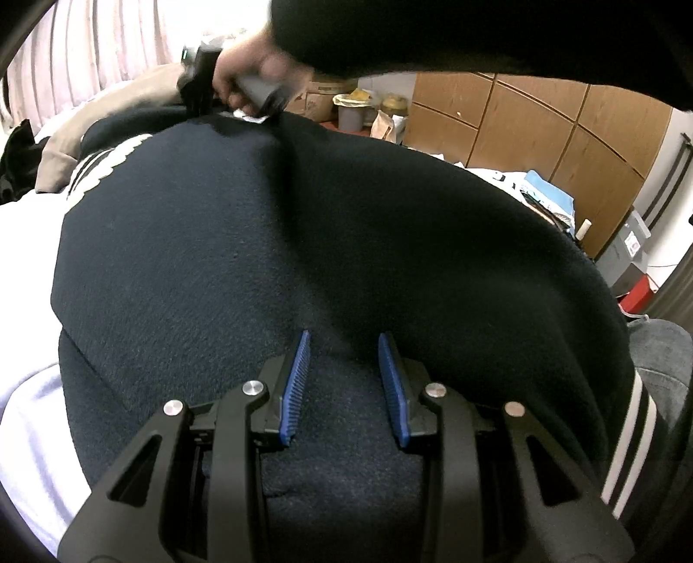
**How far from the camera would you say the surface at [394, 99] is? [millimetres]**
1532 millimetres

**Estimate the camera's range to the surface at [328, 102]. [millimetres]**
1499 millimetres

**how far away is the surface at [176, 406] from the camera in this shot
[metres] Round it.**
0.07 metres

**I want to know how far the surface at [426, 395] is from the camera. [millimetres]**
78 millimetres

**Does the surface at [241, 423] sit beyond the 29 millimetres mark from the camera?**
yep

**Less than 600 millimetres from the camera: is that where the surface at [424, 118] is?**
nope

